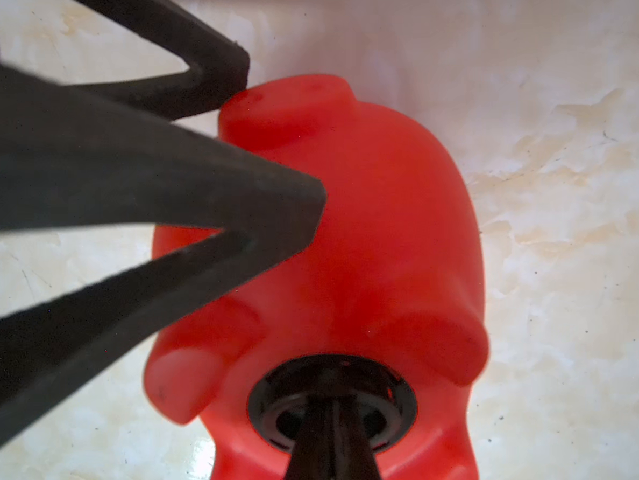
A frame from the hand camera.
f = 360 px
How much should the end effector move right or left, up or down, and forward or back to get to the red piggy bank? 0.009 metres right, 0.039 metres up and 0.003 metres back from the fingertips.
